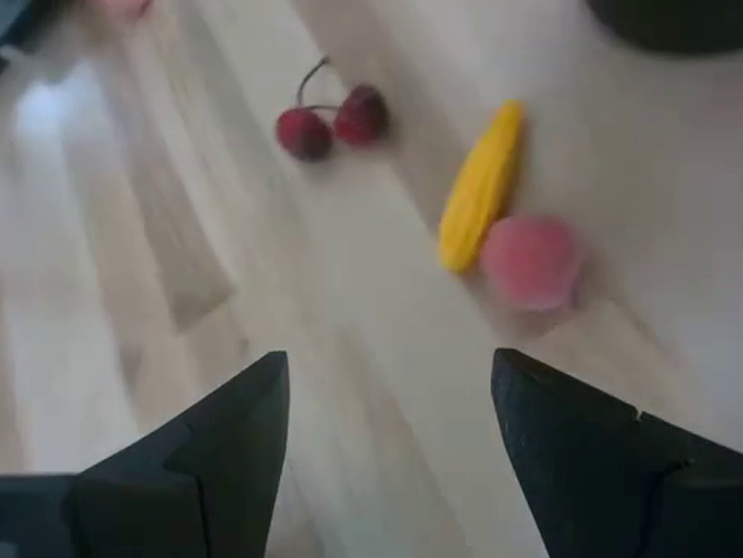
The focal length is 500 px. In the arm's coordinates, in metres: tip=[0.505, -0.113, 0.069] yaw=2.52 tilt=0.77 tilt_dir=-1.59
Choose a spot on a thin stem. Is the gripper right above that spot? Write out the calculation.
Thin stem: pixel (322, 62)
Spot straight below the gripper: (479, 382)
Gap right in the picture ~ -0.060 m
Gap up in the picture ~ 0.146 m
Picture right, in the arm's axes = (cos(yaw), sin(yaw)) = (cos(2.52), sin(2.52)) = (-0.813, 0.582)
Picture up, in the arm's axes = (-sin(yaw), cos(yaw)) = (-0.582, -0.813)
Move = gap right * picture right + gap up * picture up = -0.060 * (-0.813, 0.582) + 0.146 * (-0.582, -0.813) = (-0.036, -0.154) m
Goal = tip + move = (0.505, -0.113) + (-0.036, -0.154) = (0.469, -0.267) m
Distance to move = sqrt((-0.036)**2 + (-0.154)**2) = 0.158 m
Lined up (within 0.02 m)? 0.158 >= 0.02, so no
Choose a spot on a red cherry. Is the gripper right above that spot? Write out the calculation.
Red cherry: pixel (302, 129)
Spot straight below the gripper: (479, 382)
Gap right in the picture ~ -0.061 m
Gap up in the picture ~ 0.104 m
Picture right, in the arm's axes = (cos(yaw), sin(yaw)) = (cos(2.52), sin(2.52)) = (-0.813, 0.582)
Picture up, in the arm's axes = (-sin(yaw), cos(yaw)) = (-0.582, -0.813)
Move = gap right * picture right + gap up * picture up = -0.061 * (-0.813, 0.582) + 0.104 * (-0.582, -0.813) = (-0.011, -0.120) m
Goal = tip + move = (0.505, -0.113) + (-0.011, -0.120) = (0.494, -0.233) m
Distance to move = sqrt((-0.011)**2 + (-0.120)**2) = 0.121 m
Lined up (within 0.02 m)? 0.121 >= 0.02, so no
